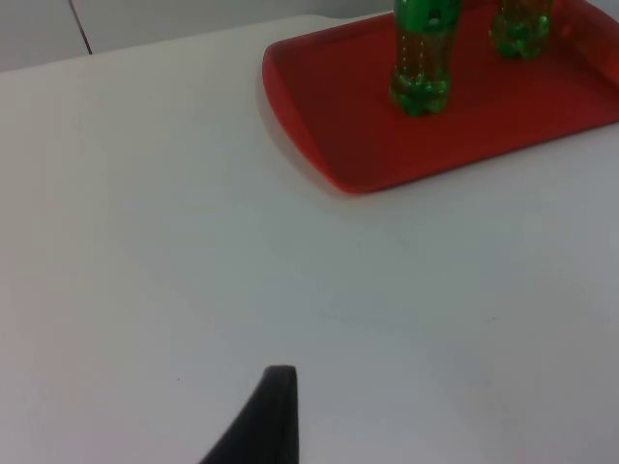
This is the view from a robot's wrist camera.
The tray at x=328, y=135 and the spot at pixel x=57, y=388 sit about 33.0 centimetres from each other.
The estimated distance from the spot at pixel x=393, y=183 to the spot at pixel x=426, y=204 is 3.6 centimetres.
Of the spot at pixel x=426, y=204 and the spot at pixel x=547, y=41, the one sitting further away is the spot at pixel x=547, y=41.
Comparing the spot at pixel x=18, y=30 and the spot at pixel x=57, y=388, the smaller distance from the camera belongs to the spot at pixel x=57, y=388.
